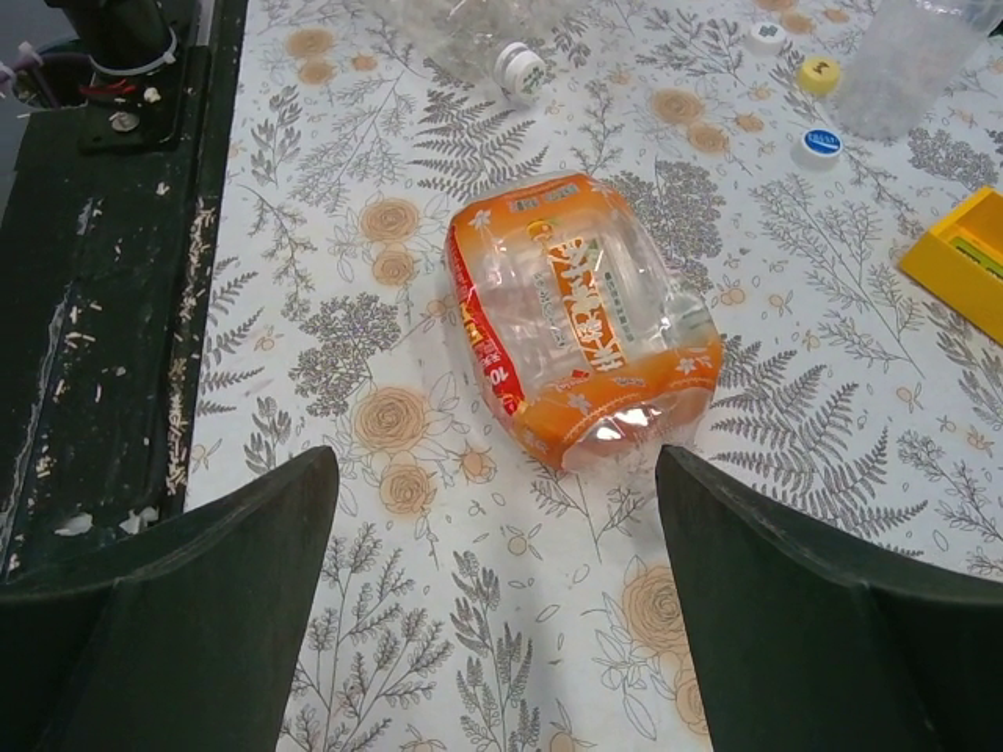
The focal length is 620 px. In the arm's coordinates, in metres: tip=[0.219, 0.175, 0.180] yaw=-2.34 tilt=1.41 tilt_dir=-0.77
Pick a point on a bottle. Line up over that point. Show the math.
Bottle: pixel (475, 38)
Going straight down, the gripper lands at: (493, 602)
Offset right in the image ≈ -0.017 m
Offset up in the image ≈ 0.409 m
Image right, in the arm's axes = (cos(yaw), sin(yaw)) = (cos(-2.34), sin(-2.34)) = (-0.696, -0.718)
Image up, in the arm's axes = (-sin(yaw), cos(yaw)) = (0.718, -0.696)
Move = offset right × image right + offset up × image up = -0.017 × (-0.696, -0.718) + 0.409 × (0.718, -0.696) = (0.305, -0.272) m
Target = tip + move = (0.219, 0.175) + (0.305, -0.272) = (0.524, -0.097) m
Length of the move = √(0.305² + (-0.272)²) = 0.409 m
Lined up to begin with (within 0.02 m)? 0.409 ≥ 0.02, so no
